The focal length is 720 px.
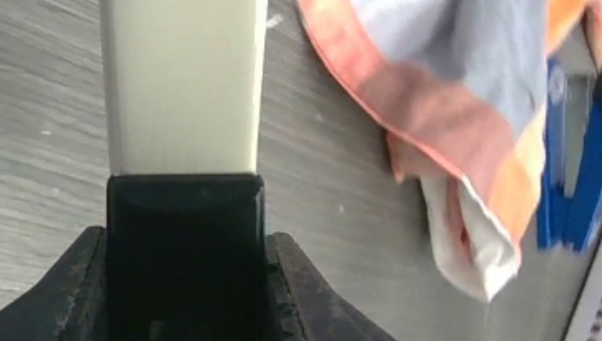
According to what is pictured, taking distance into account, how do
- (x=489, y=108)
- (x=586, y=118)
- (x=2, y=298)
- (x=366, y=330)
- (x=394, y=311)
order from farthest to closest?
(x=586, y=118), (x=394, y=311), (x=489, y=108), (x=2, y=298), (x=366, y=330)

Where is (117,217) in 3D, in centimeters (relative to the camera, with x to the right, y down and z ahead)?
(-2.9, 0.7, 11.2)

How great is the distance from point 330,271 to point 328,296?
0.966 ft

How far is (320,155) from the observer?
38.1 centimetres

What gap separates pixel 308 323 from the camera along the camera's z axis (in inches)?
3.72

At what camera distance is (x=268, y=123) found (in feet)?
1.143

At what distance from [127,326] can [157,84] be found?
0.042 metres

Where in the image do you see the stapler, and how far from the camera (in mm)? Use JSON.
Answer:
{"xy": [182, 9], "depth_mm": 101}

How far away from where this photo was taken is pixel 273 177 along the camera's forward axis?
35.5 cm

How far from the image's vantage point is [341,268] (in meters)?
0.407

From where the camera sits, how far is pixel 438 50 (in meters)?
0.355

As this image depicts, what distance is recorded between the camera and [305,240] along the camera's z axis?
0.379 m

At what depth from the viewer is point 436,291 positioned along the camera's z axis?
0.490 m

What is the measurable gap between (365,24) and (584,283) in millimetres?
436

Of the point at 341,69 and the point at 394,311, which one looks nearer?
the point at 341,69

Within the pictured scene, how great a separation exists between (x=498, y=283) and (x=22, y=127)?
29.6cm

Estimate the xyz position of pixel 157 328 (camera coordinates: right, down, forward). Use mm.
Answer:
(-24, 27, 119)

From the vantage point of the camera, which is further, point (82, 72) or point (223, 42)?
point (82, 72)
